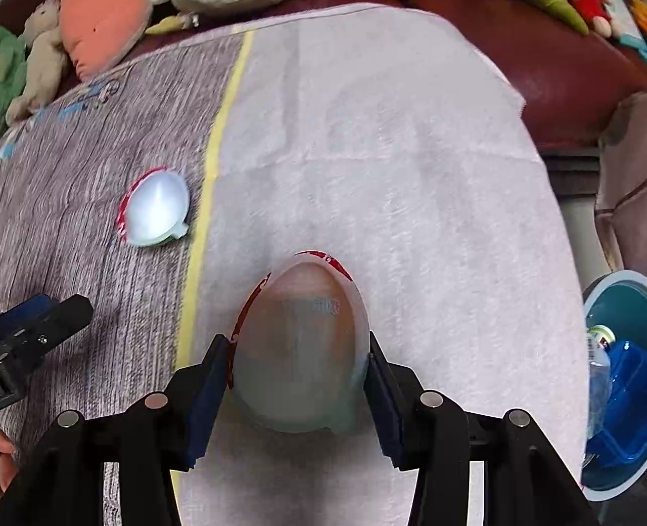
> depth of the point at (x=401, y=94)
~223 mm.
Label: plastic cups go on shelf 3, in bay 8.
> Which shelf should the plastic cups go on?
Shelf 3
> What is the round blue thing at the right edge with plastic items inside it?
It is a blue tub or bin holding some plastic items.
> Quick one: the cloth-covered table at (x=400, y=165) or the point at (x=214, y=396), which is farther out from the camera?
The cloth-covered table at (x=400, y=165).
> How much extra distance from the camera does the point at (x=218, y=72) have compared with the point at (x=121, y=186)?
~42 mm.
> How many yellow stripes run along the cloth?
One
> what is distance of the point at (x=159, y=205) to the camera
~193 mm.
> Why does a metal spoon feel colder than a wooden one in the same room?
Metal conducts heat away from your hand faster than wood does.
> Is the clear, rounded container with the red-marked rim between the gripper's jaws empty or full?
Empty
